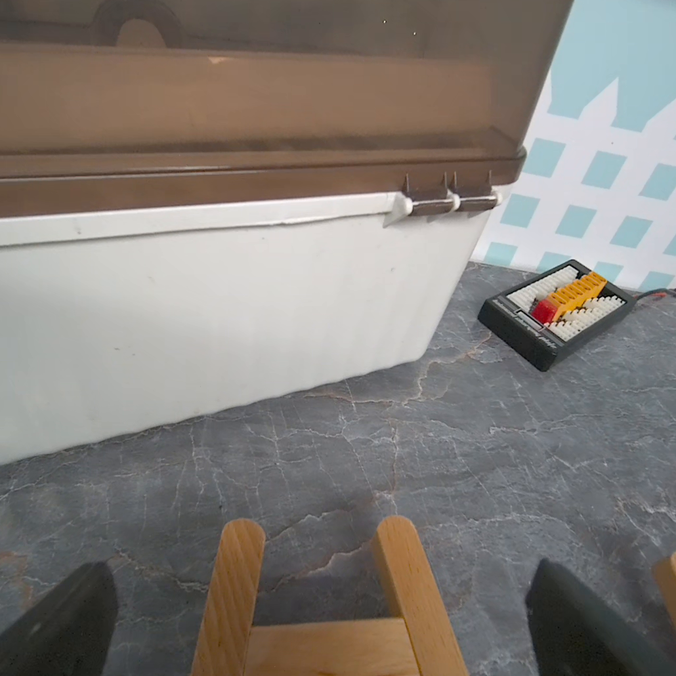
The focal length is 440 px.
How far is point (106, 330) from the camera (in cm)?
17.8
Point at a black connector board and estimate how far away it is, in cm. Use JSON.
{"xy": [532, 338], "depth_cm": 32.9}
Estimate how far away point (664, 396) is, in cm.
33.3
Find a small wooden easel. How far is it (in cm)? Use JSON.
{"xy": [309, 660], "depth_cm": 15.6}
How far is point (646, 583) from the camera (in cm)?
22.8
